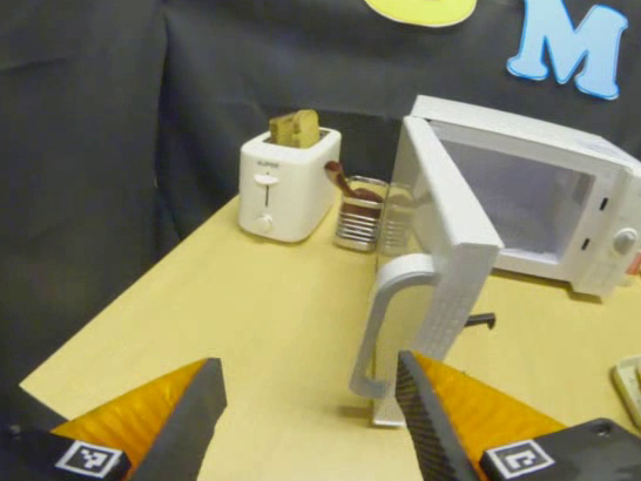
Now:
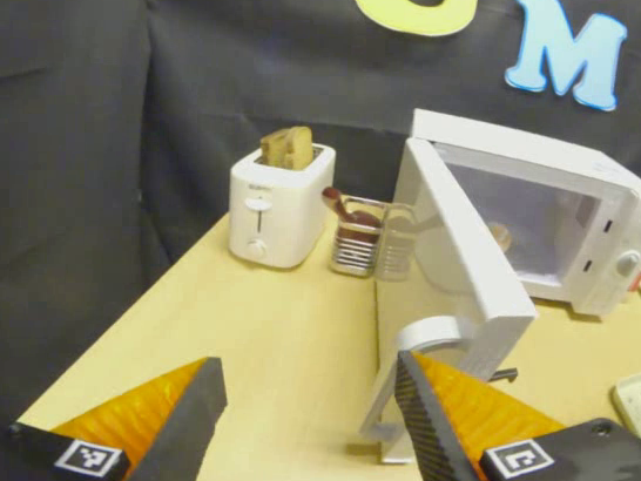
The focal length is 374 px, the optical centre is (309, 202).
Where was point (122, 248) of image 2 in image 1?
[137, 230]
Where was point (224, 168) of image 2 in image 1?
[236, 149]
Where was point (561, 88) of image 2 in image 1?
[563, 77]
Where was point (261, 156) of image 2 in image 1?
[269, 137]
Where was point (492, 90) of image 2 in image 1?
[494, 79]
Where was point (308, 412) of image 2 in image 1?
[304, 373]
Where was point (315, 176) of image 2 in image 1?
[319, 153]
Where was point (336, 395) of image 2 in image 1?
[332, 358]
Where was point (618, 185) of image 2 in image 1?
[612, 163]
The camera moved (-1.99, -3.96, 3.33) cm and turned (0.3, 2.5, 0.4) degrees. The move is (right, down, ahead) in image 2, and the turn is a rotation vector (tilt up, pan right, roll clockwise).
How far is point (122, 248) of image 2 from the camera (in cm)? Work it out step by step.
Match in image 1: (137, 230)
Lens distortion: too large to triangulate
Depth by eye ≈ 90.0 cm
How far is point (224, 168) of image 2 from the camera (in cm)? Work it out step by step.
Match in image 1: (236, 149)
Lens distortion: too large to triangulate
Depth by eye ≈ 98.9 cm
